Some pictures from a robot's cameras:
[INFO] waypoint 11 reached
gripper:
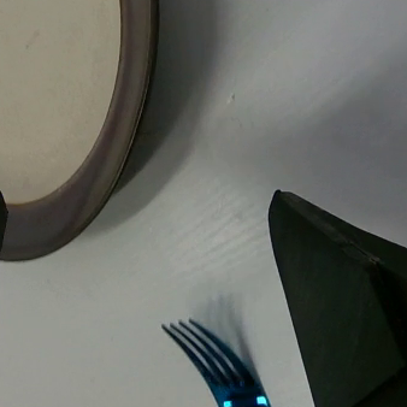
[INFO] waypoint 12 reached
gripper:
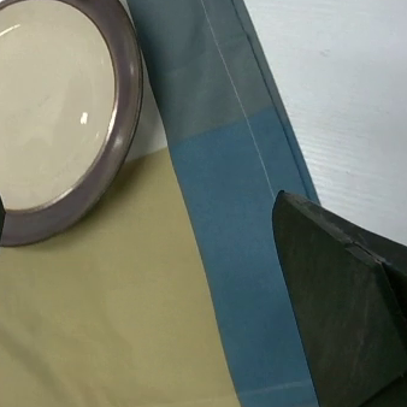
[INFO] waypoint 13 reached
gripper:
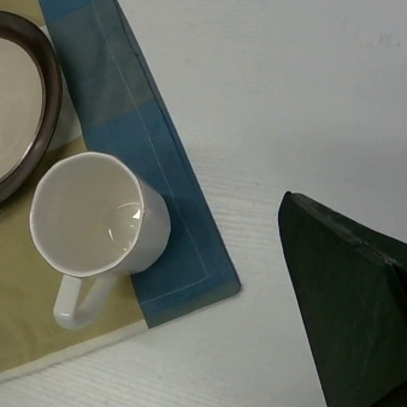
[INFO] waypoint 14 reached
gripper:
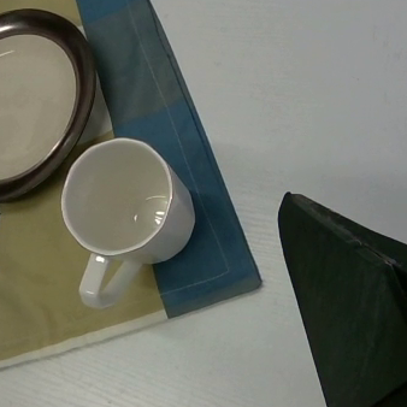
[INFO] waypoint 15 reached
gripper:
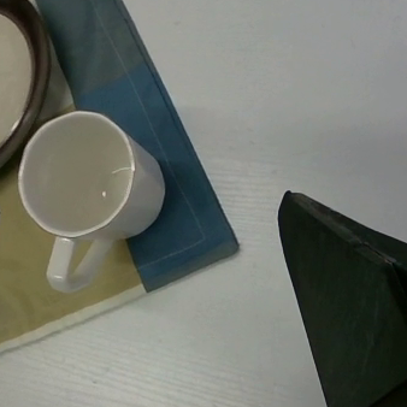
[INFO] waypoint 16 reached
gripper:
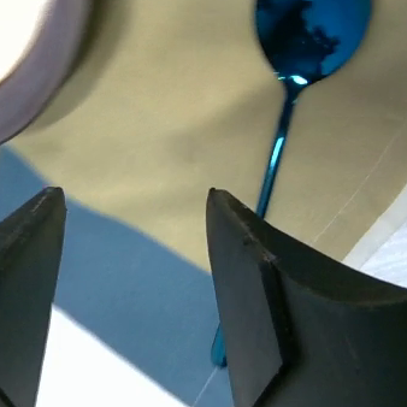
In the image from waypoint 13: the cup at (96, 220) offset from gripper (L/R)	32 millimeters to the left
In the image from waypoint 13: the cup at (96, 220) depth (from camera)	392 millimeters
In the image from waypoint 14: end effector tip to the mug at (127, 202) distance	257 millimeters
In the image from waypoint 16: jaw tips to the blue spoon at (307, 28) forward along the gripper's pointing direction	53 millimeters
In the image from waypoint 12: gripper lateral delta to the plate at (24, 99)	90 millimeters to the left
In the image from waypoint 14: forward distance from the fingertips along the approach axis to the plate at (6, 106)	279 millimeters
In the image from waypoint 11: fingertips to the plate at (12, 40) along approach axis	136 millimeters
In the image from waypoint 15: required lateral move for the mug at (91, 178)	left
